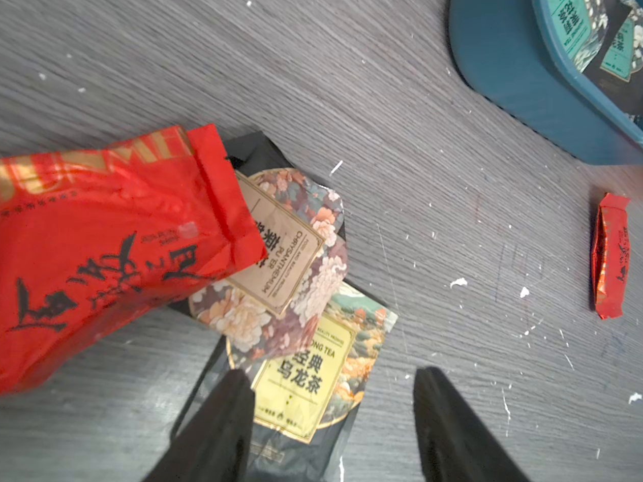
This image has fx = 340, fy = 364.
In the wrist cam view, is the red sachet at [41, 246] up or down from where the gripper points, and by how much? A rough figure will do. up 0.04 meters
In the left-right direction, how far is the red sachet at [41, 246] from the fingers? A rough figure will do. left 0.08 meters
What is the forward (approach-axis) distance from the jaw tips to the flowery brown-and-cream tea bag at [265, 305]? A rough figure will do. 0.05 meters
Is the gripper's aim off the flowery brown-and-cream tea bag at [265, 305] by no more than 0.04 meters? yes
